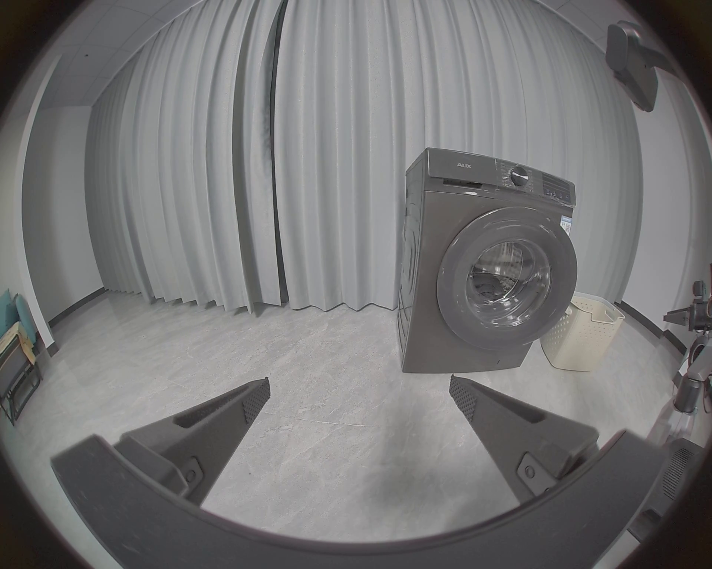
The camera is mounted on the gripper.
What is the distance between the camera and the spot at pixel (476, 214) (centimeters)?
49.1cm.
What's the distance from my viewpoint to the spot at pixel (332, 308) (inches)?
51.0in.
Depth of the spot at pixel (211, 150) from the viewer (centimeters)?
76.4cm.
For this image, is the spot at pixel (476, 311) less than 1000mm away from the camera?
Yes.
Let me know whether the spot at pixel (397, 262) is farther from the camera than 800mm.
Yes.
